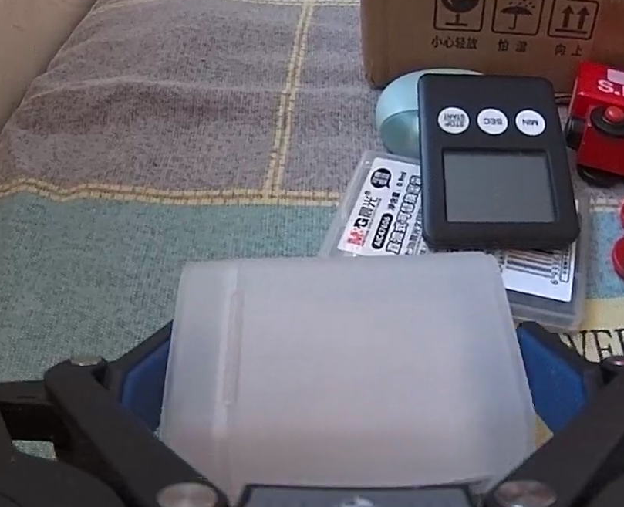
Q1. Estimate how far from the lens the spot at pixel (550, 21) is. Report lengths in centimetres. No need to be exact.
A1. 20 centimetres or so.

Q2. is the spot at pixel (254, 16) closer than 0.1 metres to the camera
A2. Nope

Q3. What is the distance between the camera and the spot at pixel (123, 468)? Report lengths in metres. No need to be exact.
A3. Roughly 0.07 metres.

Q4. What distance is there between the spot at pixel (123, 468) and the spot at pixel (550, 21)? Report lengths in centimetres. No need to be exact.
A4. Best guess: 22 centimetres.

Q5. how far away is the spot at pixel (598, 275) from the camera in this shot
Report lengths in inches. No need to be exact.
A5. Estimated at 7 inches.

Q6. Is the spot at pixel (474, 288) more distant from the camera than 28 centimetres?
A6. Nope

